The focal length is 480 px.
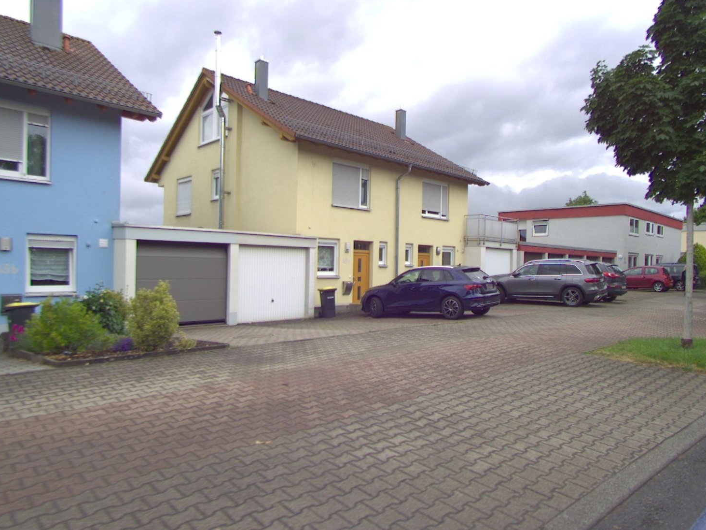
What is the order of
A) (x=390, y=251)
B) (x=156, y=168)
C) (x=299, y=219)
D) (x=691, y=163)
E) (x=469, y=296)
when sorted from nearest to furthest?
(x=691, y=163) < (x=469, y=296) < (x=299, y=219) < (x=390, y=251) < (x=156, y=168)

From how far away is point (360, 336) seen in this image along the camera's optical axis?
344 inches

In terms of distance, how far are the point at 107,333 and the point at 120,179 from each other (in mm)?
4907

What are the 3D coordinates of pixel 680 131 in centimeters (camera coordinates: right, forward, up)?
(548, 812, 216)

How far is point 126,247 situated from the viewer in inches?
437

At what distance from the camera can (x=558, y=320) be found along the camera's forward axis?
39.3 feet

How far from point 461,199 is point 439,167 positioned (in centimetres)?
287

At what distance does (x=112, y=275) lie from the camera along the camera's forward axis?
38.3 feet

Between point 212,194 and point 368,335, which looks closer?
point 368,335

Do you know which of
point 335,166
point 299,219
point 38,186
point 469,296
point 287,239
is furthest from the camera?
point 335,166

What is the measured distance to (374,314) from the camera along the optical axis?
1452 centimetres

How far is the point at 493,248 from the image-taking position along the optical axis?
22656 millimetres

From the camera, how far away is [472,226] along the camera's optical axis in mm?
22033

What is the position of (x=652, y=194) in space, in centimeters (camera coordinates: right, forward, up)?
(528, 855, 119)

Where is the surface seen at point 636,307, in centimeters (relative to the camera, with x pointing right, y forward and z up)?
(953, 1631, -139)

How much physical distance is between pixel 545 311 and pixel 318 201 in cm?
787

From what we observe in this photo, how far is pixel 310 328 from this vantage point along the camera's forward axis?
34.4ft

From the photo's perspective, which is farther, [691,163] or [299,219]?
[299,219]

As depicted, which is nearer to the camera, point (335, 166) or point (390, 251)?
point (335, 166)

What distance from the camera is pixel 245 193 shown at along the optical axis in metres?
17.9

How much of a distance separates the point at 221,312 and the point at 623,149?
32.8ft

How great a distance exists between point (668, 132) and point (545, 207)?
3351 centimetres

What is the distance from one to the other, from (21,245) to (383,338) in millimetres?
8211
